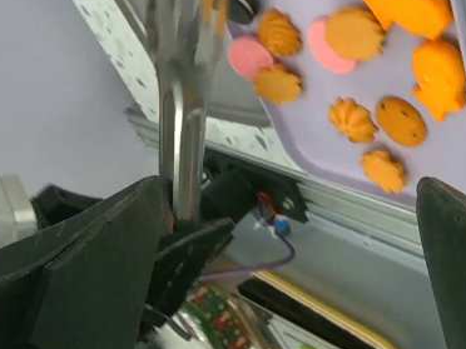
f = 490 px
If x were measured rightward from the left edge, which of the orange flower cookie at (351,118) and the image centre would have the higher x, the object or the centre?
the object
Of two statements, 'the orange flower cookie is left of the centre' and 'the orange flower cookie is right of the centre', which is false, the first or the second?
the first
